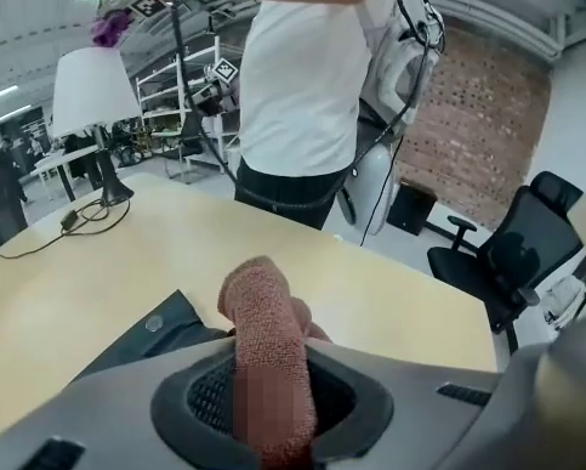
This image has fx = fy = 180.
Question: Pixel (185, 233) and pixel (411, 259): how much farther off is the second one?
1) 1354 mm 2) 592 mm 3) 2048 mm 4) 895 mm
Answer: 1)

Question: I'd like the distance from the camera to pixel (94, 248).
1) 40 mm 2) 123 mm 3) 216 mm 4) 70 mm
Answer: 3)

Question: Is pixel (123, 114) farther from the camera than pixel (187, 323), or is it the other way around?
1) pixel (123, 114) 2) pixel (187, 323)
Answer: 1)

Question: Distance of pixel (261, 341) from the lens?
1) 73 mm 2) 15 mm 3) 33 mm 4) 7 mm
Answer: 1)

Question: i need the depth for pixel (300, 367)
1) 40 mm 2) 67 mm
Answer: 2)

